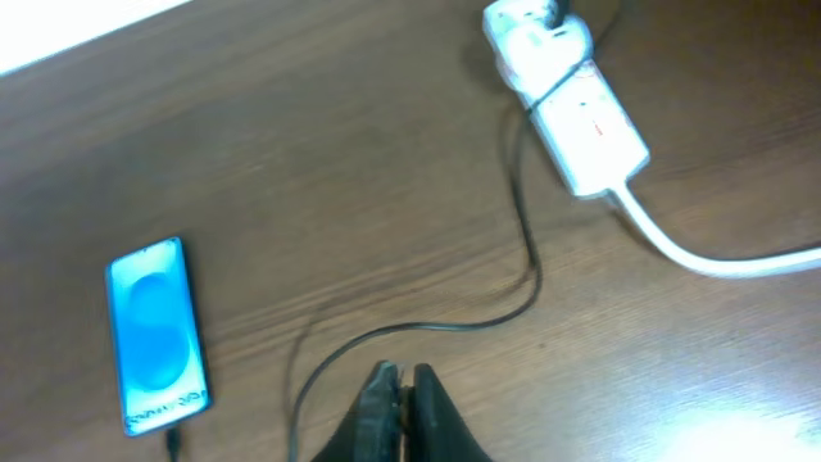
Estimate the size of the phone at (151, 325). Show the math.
True size ≈ 15.9 cm
Endpoints: (139, 251), (168, 425)
Size in the image = √((168 - 139)² + (425 - 251)²) = 176 px
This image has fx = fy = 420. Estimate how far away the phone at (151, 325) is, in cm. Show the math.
Depth = focal length · true size / size in the image = 420 · 15.9 / 176 = 37.9 cm
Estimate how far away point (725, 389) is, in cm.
30.6
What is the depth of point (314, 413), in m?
0.334
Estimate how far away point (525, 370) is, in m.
0.326
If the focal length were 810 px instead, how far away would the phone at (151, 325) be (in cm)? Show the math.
Depth = focal length · true size / size in the image = 810 · 15.9 / 176 = 73.2 cm
